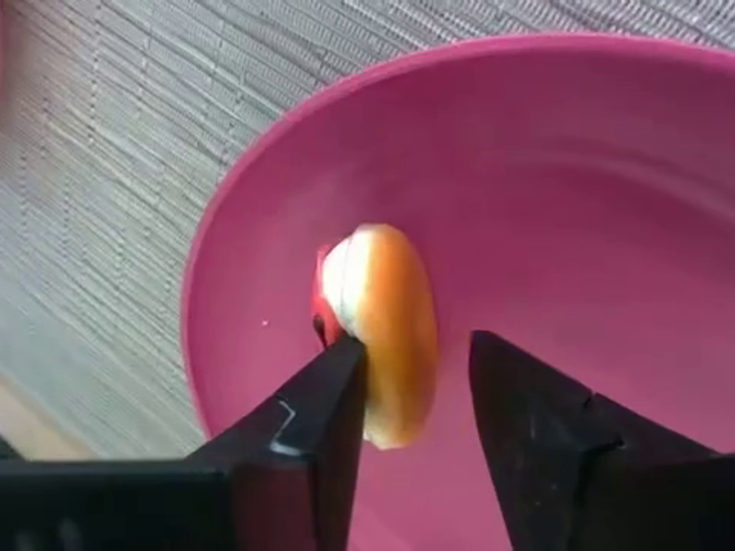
> Measure the straight-line distance from point (501, 317) to the small red-iced donut at (382, 331). In millimeters, please.
41 mm
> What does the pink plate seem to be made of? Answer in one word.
Plastic
> Is it the case that point (599, 273) is closer to the camera than point (564, 432)? Yes or no?
No
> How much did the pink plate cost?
Can't tell from the photo.
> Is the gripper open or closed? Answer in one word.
Open
> At what distance from the camera does the small red-iced donut at (382, 331) appear, in millimeters?
96 mm
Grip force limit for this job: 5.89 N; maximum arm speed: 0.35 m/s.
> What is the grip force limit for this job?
The grip force limit is 5.89 N.
> Is point (458, 309) in front of point (398, 293), as seen from the camera? Yes or no?
No
